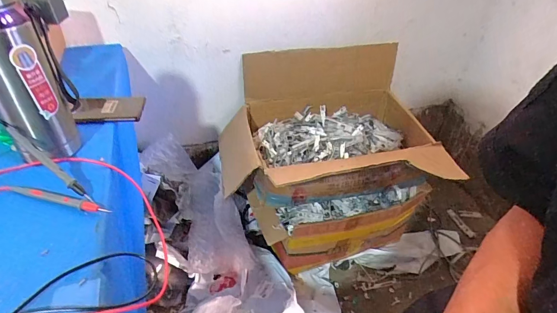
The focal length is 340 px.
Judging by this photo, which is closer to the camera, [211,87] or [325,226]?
[325,226]

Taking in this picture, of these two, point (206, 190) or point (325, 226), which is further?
point (206, 190)

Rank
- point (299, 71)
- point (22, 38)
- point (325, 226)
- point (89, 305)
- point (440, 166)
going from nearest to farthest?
point (89, 305), point (22, 38), point (440, 166), point (325, 226), point (299, 71)

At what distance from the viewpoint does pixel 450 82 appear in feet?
4.020

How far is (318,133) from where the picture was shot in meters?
1.026

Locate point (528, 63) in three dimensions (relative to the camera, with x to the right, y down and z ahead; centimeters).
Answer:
(70.1, -26.1, 96.1)

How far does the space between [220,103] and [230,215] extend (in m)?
0.341

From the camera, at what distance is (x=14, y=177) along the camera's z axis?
455 mm

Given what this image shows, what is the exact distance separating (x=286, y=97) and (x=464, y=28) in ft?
2.103

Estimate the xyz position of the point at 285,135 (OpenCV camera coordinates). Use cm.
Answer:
(2.0, -6.3, 100.6)

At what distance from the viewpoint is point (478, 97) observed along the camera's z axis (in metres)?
1.268

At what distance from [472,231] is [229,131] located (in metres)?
0.889

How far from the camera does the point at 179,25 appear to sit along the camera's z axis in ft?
2.869

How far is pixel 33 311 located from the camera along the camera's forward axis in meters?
0.323

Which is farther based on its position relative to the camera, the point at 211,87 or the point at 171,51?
the point at 211,87

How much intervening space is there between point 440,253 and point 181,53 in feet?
3.136

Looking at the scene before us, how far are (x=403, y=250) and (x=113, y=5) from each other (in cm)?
104.0

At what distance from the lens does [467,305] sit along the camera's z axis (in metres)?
0.289

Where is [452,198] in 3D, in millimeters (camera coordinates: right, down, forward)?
(632, 153, 1249)

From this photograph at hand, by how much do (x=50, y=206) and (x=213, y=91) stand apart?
63.8 cm

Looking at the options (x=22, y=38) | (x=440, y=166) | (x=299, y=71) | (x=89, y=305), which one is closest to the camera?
(x=89, y=305)

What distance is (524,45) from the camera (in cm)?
93.6

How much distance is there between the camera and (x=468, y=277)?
313mm
